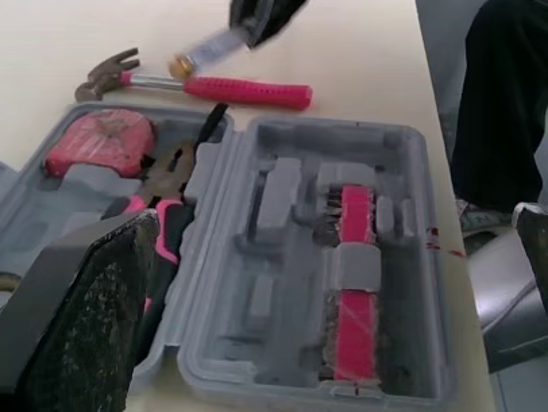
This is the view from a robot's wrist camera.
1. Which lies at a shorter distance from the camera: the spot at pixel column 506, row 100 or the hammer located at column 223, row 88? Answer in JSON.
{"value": "hammer located at column 223, row 88"}
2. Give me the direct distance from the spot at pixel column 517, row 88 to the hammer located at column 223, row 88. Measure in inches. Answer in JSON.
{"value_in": 31.4}
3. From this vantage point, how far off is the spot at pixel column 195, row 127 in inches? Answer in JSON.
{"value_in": 14.1}
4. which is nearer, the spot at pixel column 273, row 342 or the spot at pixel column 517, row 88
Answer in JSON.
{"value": "spot at pixel column 273, row 342"}
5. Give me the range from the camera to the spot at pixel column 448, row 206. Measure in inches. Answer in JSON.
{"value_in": 12.6}
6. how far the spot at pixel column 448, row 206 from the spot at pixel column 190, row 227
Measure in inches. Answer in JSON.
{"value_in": 6.1}
